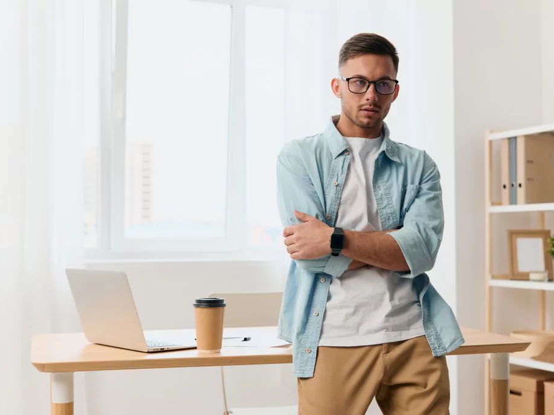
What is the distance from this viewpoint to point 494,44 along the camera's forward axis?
3.33 meters

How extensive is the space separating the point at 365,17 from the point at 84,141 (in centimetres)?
147

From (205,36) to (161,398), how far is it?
68.4 inches

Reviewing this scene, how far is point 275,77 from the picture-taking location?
3361 millimetres

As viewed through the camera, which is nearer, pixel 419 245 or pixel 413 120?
pixel 419 245

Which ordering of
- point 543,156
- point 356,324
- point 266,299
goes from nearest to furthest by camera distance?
point 356,324
point 266,299
point 543,156

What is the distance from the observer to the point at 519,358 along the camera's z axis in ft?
10.1

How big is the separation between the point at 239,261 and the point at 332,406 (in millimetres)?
1698

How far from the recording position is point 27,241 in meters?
2.75

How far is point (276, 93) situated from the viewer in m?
3.34

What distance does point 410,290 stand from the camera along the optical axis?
1562 millimetres

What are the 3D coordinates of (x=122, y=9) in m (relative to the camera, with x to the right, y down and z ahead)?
(-0.72, -0.93, 3.15)

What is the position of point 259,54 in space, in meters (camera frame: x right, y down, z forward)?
(-0.08, -0.76, 3.36)

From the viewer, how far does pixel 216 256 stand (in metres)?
3.30

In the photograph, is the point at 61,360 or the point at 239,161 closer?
the point at 61,360

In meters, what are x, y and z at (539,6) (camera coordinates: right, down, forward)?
(1.34, -1.03, 3.44)

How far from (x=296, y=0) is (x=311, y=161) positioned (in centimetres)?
181

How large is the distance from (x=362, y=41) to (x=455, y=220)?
1.81m

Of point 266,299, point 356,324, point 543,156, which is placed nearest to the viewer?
point 356,324

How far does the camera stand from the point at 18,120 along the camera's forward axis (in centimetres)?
272

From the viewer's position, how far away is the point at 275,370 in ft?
10.3

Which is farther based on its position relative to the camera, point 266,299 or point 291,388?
point 291,388

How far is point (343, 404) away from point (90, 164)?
6.59ft
